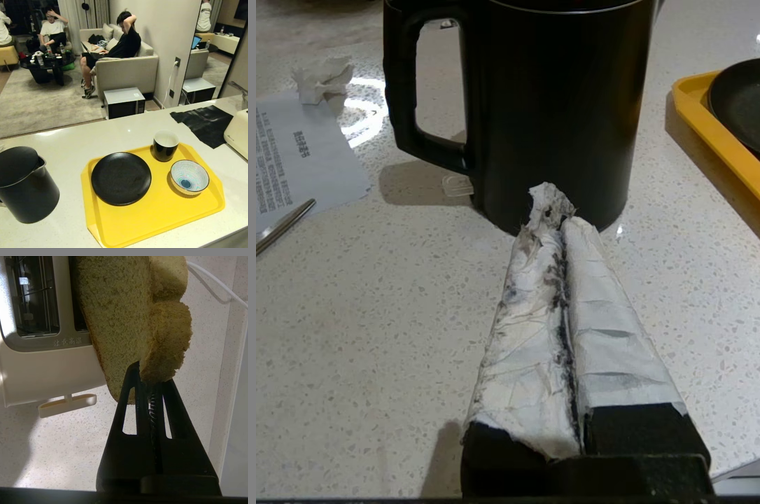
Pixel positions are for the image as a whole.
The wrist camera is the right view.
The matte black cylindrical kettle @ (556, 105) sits eleven inches from the camera.
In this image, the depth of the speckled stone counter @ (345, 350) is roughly thirteen inches.
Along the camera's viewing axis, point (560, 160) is thirteen inches out.
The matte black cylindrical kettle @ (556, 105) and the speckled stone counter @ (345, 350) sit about nine inches from each other.
